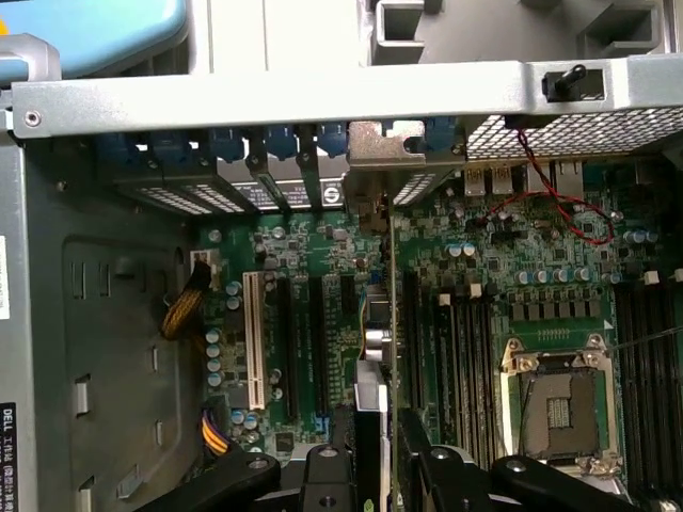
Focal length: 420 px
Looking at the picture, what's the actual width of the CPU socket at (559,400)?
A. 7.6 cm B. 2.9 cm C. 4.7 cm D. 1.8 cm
A
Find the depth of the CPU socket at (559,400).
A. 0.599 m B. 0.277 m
B
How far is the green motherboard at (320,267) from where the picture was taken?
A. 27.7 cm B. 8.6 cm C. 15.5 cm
A
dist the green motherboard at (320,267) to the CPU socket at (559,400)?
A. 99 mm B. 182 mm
B
